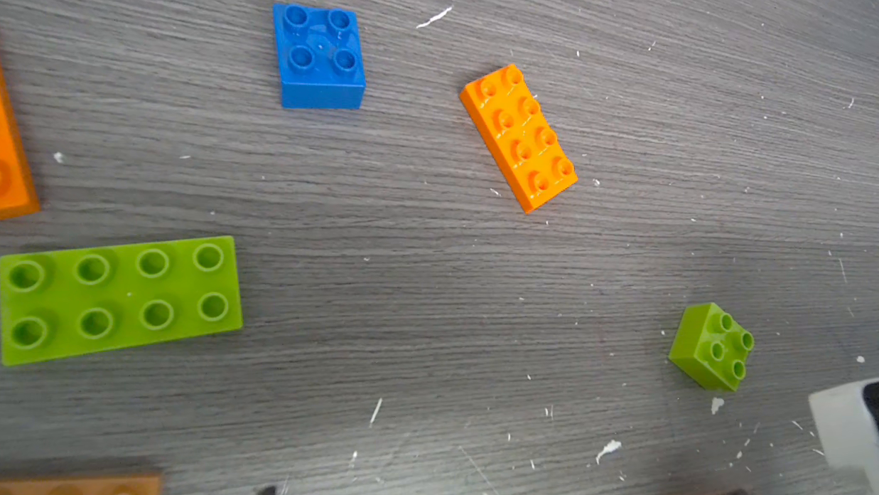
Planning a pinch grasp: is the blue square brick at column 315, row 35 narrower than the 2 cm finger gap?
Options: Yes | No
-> No
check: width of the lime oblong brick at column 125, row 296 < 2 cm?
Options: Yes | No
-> No
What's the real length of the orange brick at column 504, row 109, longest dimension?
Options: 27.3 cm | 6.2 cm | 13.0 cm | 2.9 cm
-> 6.2 cm
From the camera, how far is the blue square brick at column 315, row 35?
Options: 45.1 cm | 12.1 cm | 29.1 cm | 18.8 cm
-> 18.8 cm
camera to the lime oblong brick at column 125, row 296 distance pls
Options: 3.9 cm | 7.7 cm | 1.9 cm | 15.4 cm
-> 15.4 cm
